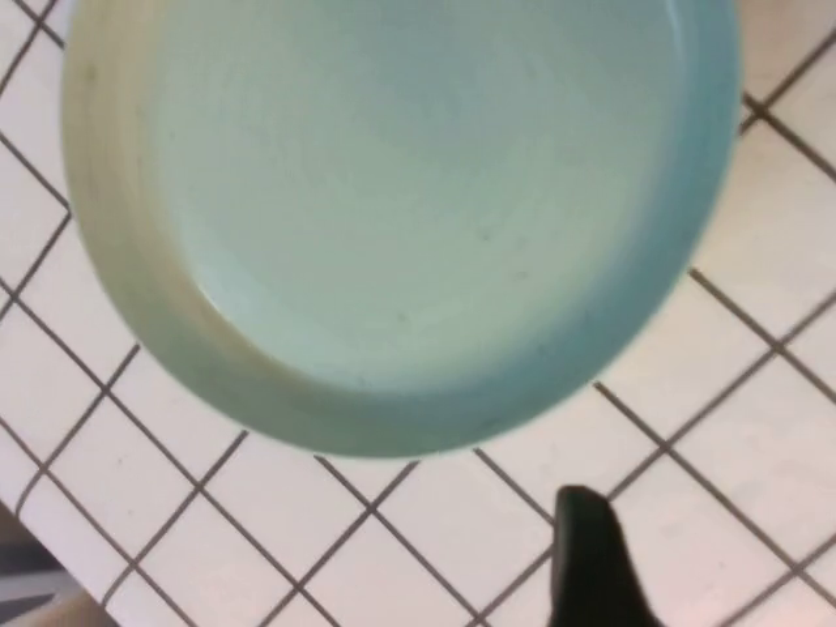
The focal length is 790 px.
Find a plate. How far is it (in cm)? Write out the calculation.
Position in the image: (384, 222)
Endpoints: (81, 228), (703, 228)
Apparent span = 703 - 81 = 622 px
Real span ~ 21.4 cm
Distance = focal length * real span / apparent span = 790 * 21.4 / 622 = 27.2 cm
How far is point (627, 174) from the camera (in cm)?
25.2
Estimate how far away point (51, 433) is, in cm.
36.3
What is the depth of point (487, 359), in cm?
27.8
